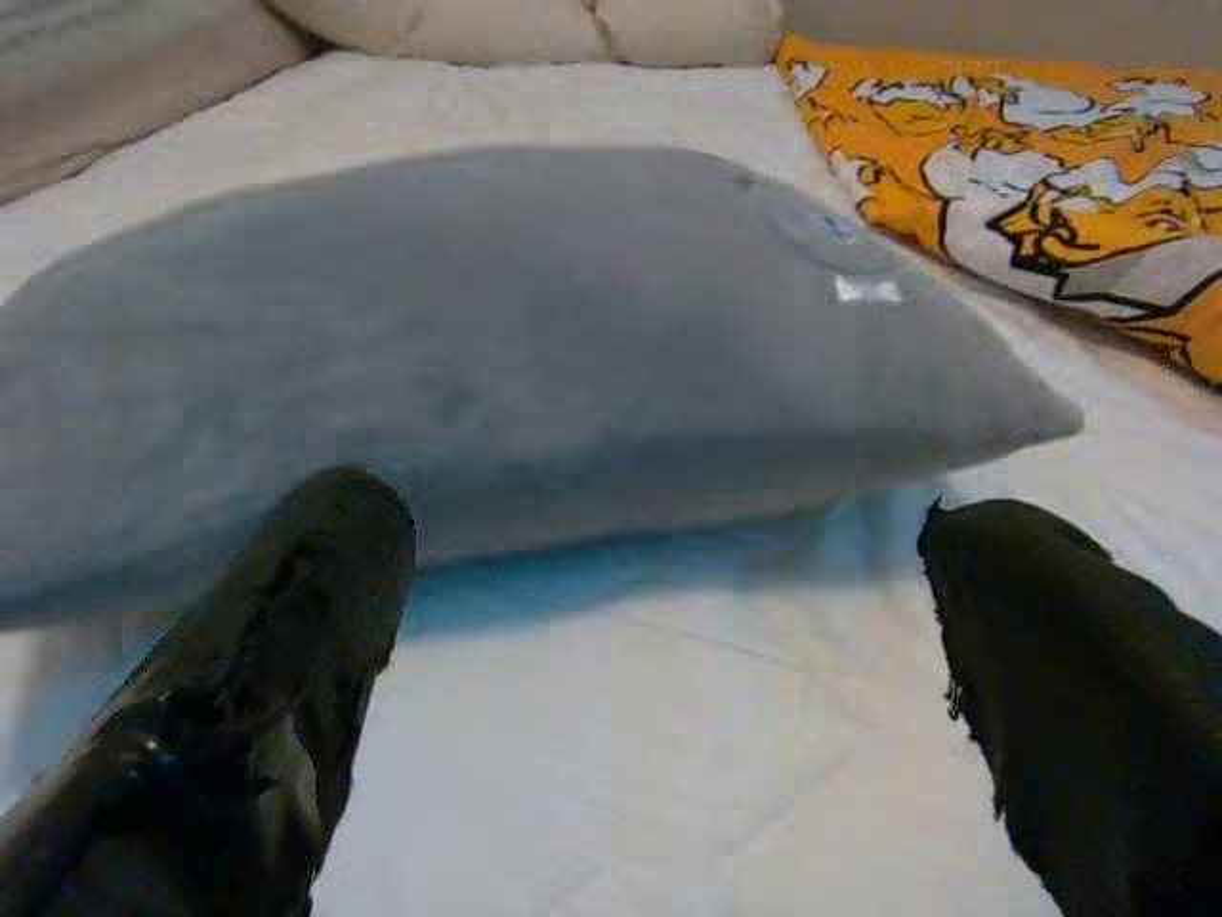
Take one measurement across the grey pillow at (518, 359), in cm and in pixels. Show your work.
Actual size ≈ 16.0 cm
Endpoints: (490, 152), (545, 546)
Size in the image = √((545 - 490)² + (546 - 152)²) = 398 px
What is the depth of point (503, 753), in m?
0.288
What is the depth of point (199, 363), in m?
0.245
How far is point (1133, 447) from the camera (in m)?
0.429
